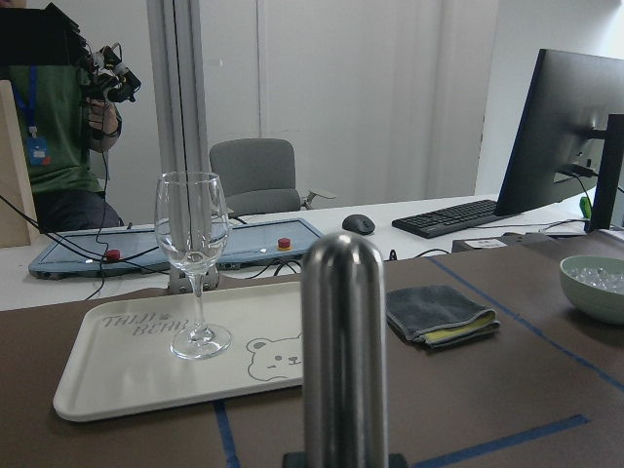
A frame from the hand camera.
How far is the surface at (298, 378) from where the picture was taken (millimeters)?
520 millimeters
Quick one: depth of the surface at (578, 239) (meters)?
1.059 meters
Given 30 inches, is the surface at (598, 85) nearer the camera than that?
no
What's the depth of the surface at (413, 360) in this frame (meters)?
0.568 meters
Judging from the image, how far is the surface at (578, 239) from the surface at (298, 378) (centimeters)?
85.0 centimeters
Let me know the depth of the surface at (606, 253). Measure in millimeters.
972 millimeters
